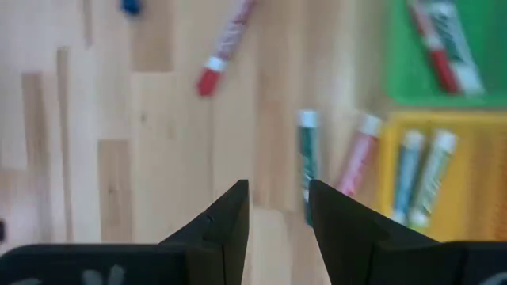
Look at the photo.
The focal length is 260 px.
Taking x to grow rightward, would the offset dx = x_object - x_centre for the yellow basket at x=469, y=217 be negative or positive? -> positive
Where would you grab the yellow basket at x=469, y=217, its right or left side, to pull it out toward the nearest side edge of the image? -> right
